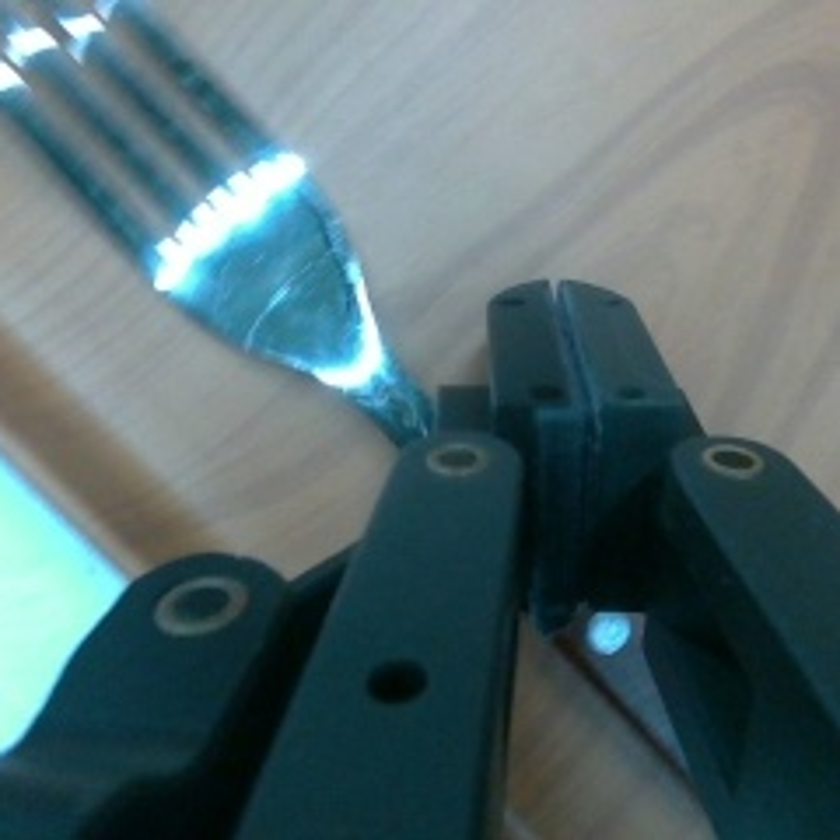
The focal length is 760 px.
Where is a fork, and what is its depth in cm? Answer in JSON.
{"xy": [204, 201], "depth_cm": 10.0}
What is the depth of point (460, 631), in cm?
5.8
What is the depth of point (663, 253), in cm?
11.0
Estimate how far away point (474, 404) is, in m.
0.095
